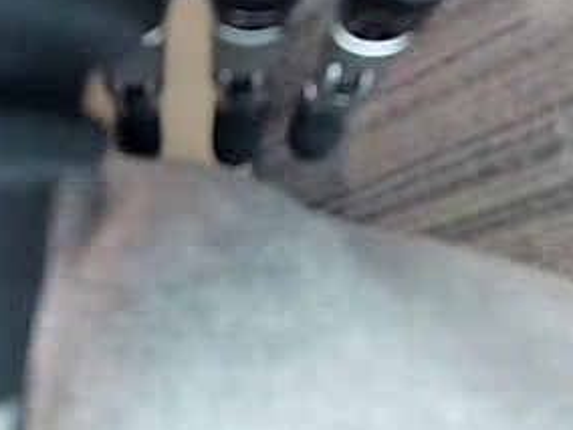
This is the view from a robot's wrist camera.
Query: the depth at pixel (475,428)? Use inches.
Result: Roughly 4.0 in
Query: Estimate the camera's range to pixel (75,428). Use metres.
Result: Roughly 0.066 m
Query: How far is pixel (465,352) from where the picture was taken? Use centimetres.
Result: Roughly 10.7 cm
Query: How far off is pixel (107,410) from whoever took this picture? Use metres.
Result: Roughly 0.069 m
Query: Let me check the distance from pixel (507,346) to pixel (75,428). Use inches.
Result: Roughly 2.8 in
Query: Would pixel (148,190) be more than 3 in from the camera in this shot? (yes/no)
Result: Yes
